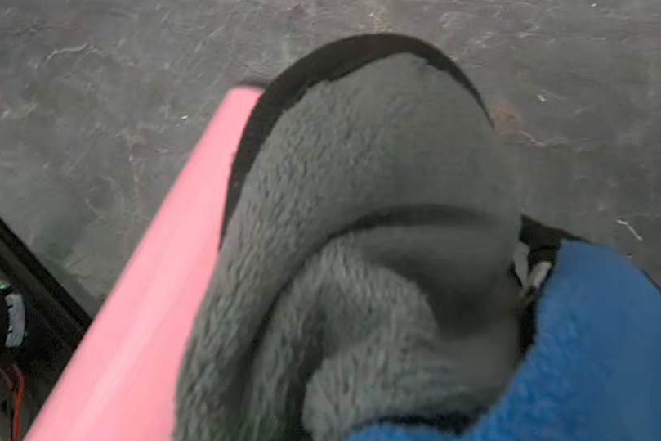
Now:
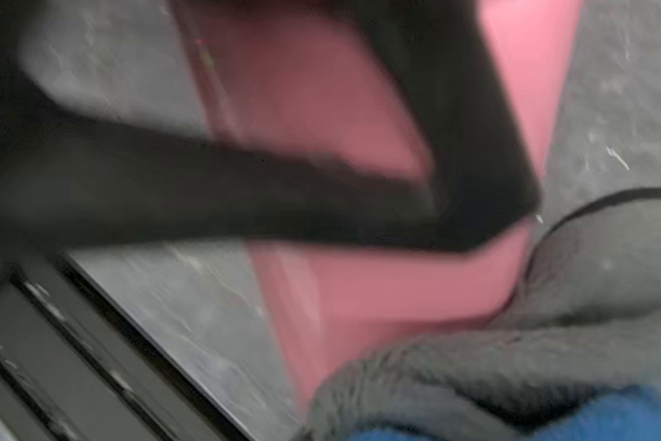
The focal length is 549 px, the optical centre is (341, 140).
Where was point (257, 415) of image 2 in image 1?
out of view
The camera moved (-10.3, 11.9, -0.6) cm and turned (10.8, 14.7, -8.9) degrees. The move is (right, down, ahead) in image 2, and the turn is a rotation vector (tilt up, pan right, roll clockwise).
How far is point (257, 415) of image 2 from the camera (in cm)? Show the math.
In image 1: out of view, so can't triangulate
Depth by eye ≈ 26.4 cm
